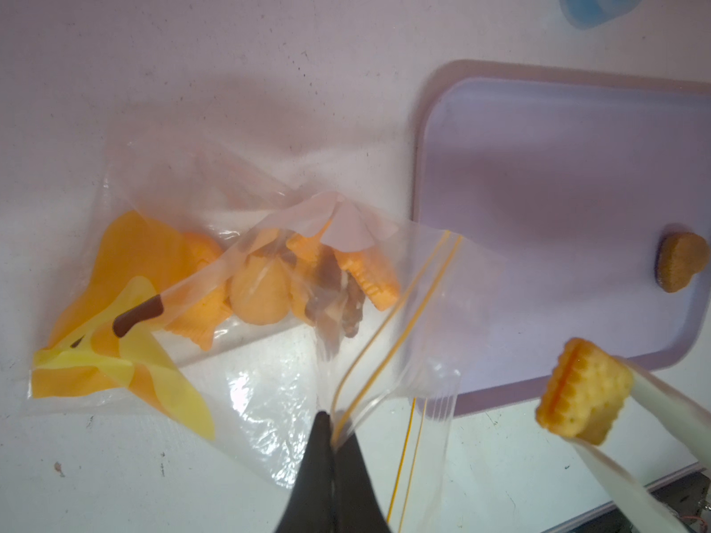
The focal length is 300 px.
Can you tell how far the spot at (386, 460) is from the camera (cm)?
24.9 cm from the camera.
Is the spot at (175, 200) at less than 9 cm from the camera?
no
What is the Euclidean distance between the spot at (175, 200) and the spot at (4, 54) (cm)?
About 8.6 cm apart.
